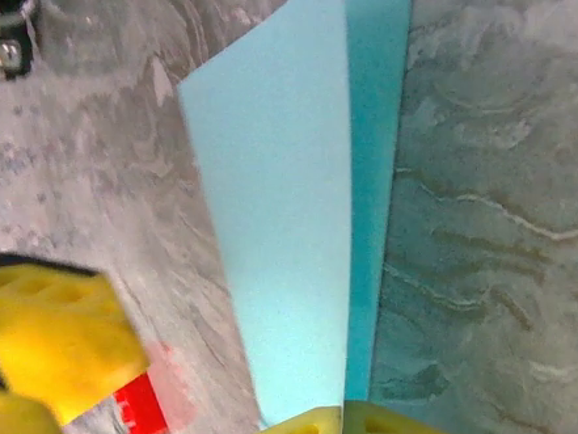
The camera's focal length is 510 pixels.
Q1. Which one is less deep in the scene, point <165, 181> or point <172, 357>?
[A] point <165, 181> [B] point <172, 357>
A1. A

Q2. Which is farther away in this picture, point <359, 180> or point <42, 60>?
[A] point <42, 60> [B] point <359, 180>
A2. A

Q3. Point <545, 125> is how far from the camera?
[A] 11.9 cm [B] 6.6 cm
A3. B

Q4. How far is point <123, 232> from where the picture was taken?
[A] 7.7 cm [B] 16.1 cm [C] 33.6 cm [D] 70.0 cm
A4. C

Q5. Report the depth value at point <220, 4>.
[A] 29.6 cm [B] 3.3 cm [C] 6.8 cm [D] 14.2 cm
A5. D

